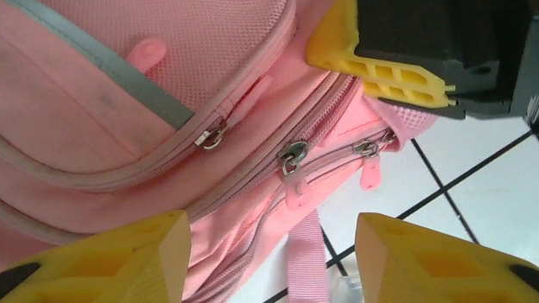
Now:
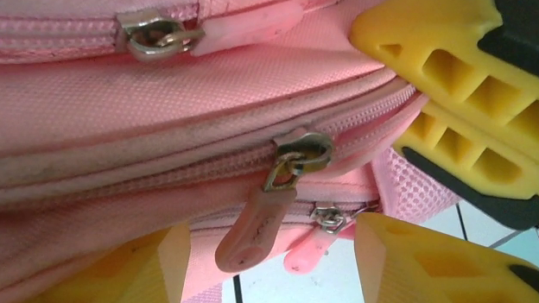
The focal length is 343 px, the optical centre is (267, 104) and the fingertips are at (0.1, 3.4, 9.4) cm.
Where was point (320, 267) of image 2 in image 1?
[383, 178]
